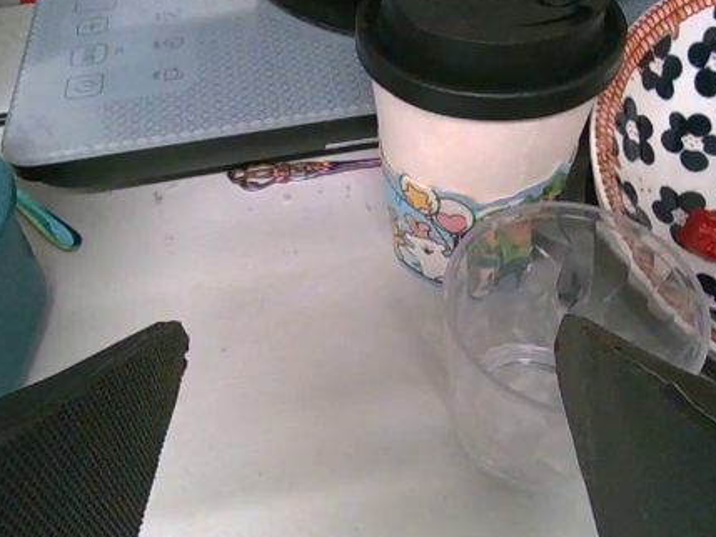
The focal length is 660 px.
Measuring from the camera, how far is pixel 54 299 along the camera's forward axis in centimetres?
29.0

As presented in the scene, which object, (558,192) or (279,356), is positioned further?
(279,356)

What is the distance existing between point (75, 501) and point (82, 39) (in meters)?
0.292

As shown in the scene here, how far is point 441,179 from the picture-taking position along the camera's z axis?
0.745ft

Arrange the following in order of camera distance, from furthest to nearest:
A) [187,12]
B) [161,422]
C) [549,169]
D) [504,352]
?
[187,12] → [504,352] → [549,169] → [161,422]

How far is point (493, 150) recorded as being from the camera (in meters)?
0.210

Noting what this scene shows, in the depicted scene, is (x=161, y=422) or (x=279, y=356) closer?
(x=161, y=422)

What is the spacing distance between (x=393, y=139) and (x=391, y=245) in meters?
0.077

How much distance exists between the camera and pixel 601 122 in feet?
0.795

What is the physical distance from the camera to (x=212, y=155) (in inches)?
11.57

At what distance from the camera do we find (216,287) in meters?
0.290

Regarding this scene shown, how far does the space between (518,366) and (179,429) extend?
0.430 feet

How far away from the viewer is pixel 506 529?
0.222m

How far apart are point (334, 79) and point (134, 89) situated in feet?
0.303

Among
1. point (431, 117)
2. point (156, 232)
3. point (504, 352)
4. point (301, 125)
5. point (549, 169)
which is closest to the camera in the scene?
point (431, 117)

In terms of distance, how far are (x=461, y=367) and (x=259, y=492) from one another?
0.095 m

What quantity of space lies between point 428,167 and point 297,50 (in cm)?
12.4

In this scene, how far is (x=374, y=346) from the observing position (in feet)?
0.880

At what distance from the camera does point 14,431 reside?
86 mm

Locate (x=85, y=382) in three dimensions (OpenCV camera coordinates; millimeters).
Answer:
(-44, 18, 106)

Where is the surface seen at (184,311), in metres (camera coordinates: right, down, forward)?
(-0.074, 0.018, 0.283)

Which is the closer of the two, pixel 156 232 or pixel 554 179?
pixel 554 179

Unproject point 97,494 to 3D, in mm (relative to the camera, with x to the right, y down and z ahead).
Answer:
(-42, 37, 107)
